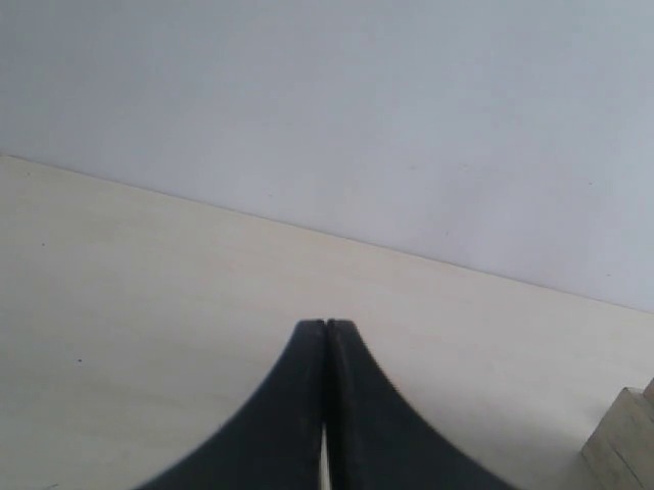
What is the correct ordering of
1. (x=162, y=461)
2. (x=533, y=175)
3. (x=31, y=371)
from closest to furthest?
1. (x=162, y=461)
2. (x=31, y=371)
3. (x=533, y=175)

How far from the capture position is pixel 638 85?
600 millimetres

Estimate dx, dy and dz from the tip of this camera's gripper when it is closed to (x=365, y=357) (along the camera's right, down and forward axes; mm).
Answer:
(6, -6, -23)

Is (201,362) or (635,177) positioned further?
(635,177)

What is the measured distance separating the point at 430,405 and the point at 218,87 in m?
0.436

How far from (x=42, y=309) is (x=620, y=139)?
667 millimetres

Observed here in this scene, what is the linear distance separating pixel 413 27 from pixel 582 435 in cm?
45.7

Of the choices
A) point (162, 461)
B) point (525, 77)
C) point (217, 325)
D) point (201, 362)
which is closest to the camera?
point (162, 461)

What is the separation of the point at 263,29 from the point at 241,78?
6.4 centimetres

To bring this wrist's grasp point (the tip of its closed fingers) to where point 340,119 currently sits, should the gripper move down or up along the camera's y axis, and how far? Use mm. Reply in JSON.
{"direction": "up", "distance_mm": 162}

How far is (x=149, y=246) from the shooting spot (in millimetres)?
573

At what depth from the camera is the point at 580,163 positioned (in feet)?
2.133

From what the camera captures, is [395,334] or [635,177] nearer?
[395,334]

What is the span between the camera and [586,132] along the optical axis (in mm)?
630

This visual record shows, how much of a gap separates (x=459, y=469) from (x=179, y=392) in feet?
1.226

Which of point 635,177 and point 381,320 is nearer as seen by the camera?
point 381,320

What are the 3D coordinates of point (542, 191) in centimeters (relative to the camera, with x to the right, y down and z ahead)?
(28.8, -4.1, 67.2)

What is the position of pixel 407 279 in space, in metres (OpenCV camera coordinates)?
(0.108, 0.074, 0.658)

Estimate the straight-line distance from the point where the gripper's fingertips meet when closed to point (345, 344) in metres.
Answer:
0.020

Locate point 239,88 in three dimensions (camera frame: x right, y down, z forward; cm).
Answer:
(-10.6, -16.6, 62.3)

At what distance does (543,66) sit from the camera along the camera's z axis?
59.5 centimetres

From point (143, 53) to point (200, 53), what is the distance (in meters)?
0.069

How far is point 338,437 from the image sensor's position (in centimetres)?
8.2

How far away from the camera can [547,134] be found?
0.633 meters

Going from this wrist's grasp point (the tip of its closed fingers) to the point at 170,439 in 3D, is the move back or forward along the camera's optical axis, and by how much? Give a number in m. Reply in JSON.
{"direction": "forward", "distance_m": 0.238}

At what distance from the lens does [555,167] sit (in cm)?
65.5

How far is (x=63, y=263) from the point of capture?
19.87 inches
